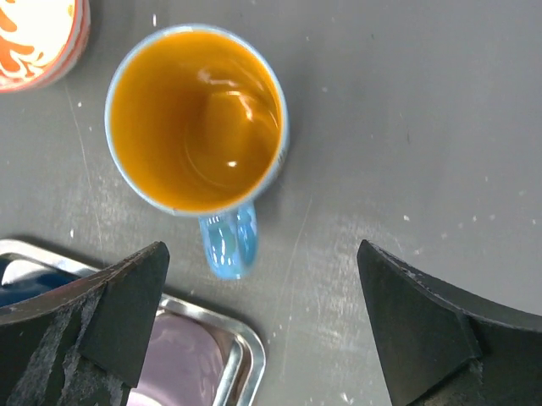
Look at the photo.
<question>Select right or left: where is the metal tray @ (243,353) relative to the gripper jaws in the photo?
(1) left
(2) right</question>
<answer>1</answer>
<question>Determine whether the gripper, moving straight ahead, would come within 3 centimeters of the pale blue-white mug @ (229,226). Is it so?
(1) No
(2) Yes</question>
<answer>2</answer>
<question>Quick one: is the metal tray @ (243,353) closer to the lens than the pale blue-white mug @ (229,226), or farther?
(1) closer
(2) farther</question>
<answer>2</answer>
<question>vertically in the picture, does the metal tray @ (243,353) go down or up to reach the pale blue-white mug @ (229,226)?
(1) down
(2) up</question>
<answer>2</answer>
